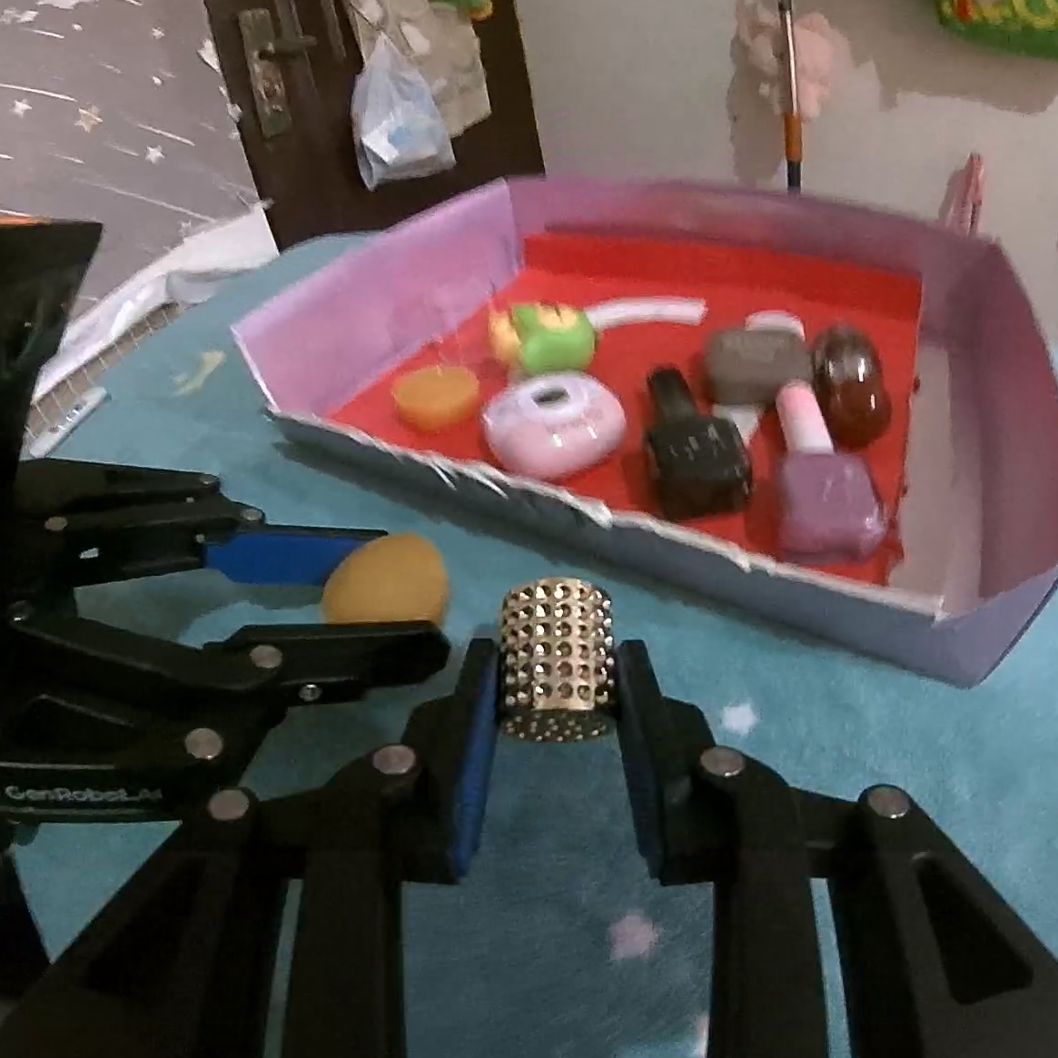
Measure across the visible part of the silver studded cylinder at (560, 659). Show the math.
Real size ≈ 2.3 cm
Opposite edges: (501, 659), (614, 659)
Apparent size = 614 − 501 = 113 px
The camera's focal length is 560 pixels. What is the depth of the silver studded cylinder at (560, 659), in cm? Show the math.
Depth = focal length × real size ÷ apparent size = 560 × 2.3 ÷ 113 = 11.4 cm
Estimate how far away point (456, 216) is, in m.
0.309
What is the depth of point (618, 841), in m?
0.120
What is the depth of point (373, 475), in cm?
23.2
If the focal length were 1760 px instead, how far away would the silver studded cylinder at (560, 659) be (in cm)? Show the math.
Depth = focal length × real size ÷ apparent size = 1760 × 2.3 ÷ 113 = 35.8 cm
